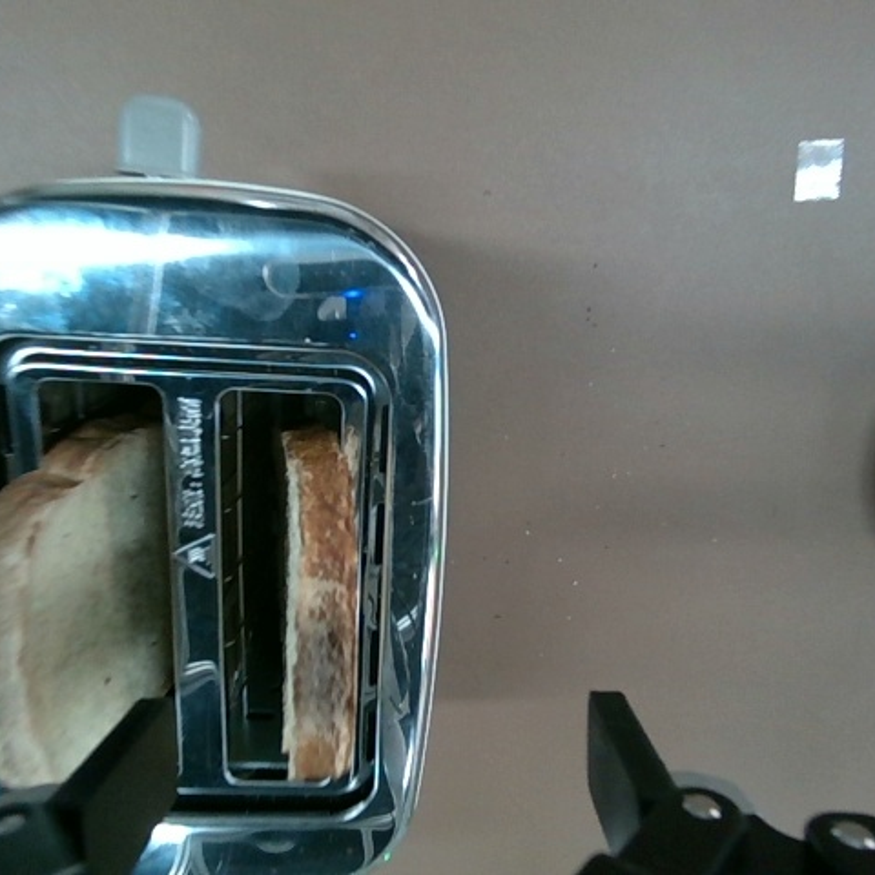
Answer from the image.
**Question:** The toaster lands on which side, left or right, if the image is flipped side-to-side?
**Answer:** Right

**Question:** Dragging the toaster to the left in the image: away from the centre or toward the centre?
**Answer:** Away from the centre

